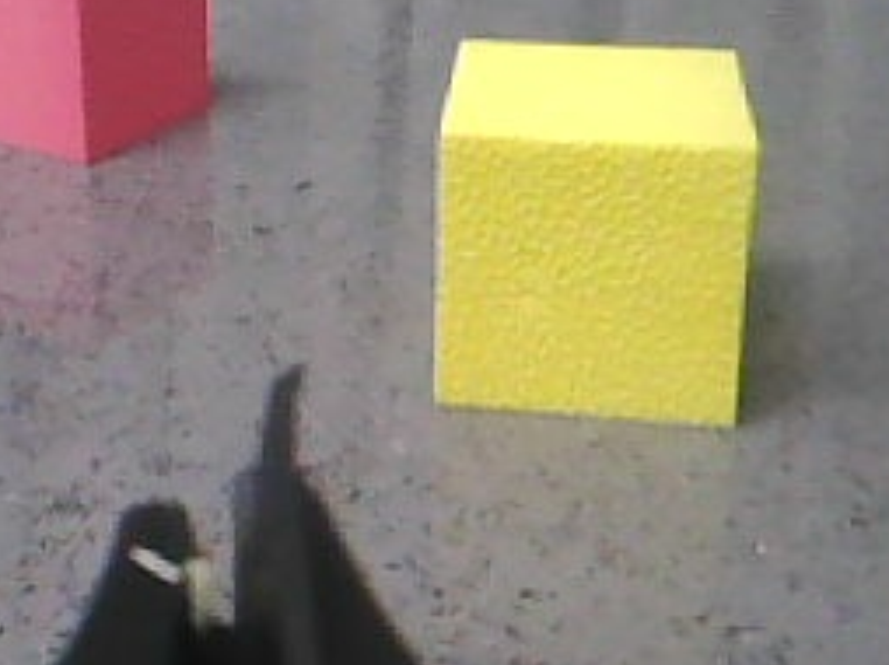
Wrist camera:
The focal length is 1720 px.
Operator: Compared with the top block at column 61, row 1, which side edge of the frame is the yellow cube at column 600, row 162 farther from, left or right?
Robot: left
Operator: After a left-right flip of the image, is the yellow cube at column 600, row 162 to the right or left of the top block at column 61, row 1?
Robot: left
